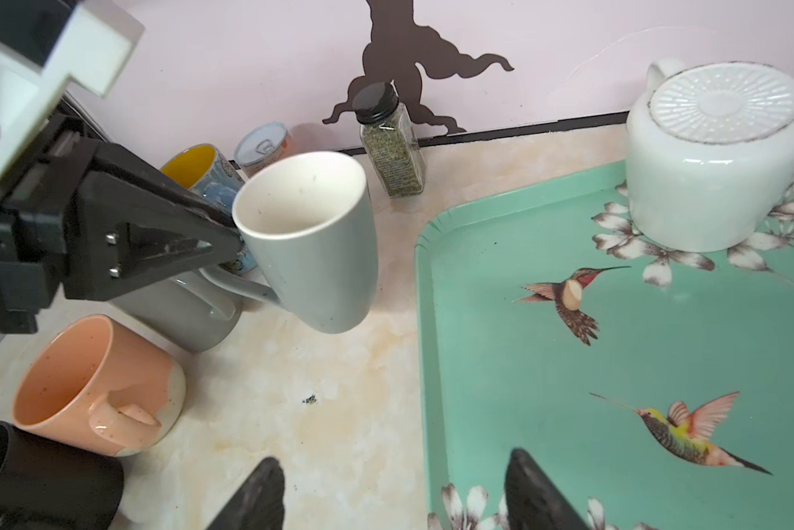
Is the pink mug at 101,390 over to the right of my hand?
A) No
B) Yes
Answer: A)
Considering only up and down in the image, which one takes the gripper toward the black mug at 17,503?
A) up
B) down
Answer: B)
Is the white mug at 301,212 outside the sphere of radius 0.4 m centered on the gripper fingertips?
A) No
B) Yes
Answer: A)
